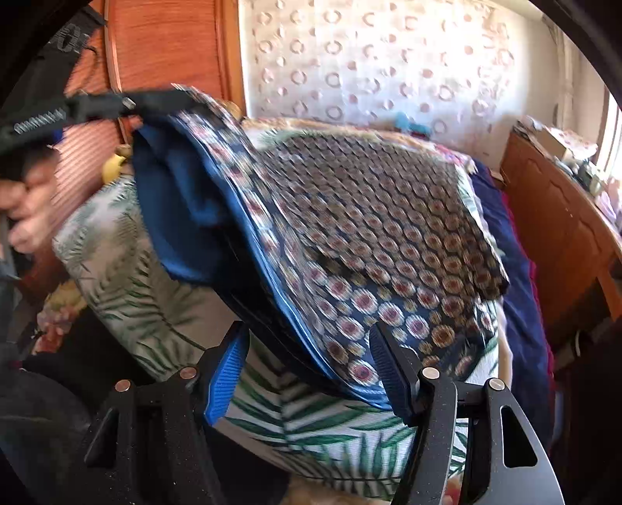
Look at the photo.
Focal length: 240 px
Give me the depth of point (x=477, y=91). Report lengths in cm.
approximately 117.9 centimeters
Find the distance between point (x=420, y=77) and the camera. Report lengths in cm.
approximately 133.4 centimeters
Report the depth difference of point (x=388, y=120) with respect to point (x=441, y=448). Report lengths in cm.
approximately 166.3 centimeters
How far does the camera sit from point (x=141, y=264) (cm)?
approximately 24.2 centimeters
